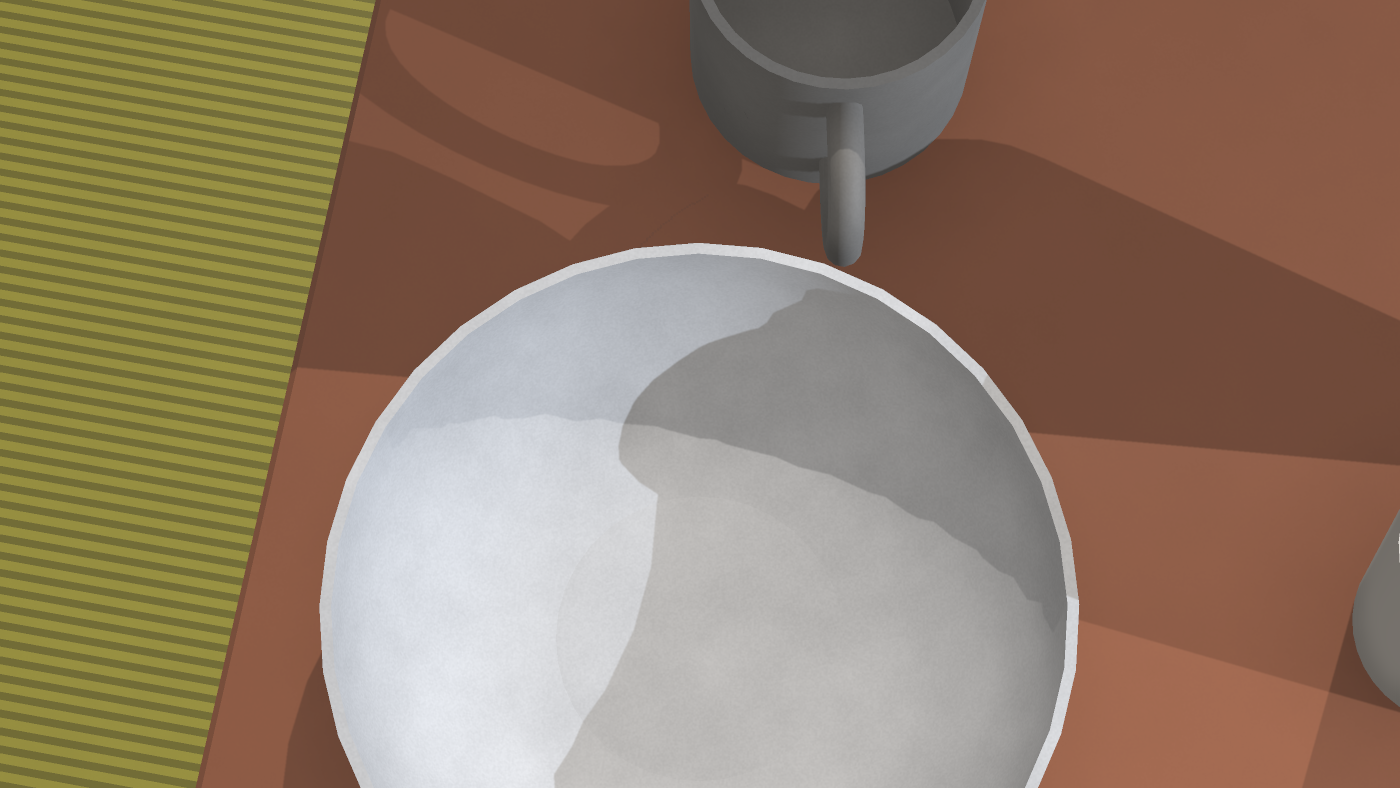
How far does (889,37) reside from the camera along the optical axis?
78.4cm

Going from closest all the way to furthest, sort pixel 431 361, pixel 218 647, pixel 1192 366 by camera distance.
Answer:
pixel 431 361 < pixel 1192 366 < pixel 218 647

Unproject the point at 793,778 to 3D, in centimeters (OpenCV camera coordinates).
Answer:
(2.5, 10.4, 73.0)

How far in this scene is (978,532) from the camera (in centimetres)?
72.8

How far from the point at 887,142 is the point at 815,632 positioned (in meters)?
0.14

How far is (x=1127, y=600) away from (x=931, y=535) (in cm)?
5.9

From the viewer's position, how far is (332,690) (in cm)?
68.7

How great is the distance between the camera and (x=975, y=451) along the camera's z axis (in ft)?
2.38

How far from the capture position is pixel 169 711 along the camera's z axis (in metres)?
1.55

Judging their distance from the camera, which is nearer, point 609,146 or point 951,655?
point 951,655

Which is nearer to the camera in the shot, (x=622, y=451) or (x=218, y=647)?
(x=622, y=451)

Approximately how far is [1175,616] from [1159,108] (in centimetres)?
14.9

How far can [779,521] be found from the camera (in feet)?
2.46

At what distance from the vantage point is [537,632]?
0.74 m

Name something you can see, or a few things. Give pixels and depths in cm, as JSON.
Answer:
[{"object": "bowl", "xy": [699, 545], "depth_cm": 74.7}]

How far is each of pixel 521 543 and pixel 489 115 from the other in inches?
5.07

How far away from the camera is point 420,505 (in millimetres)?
727

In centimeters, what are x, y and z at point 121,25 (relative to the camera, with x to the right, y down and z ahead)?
(-35.6, -22.7, 165.7)
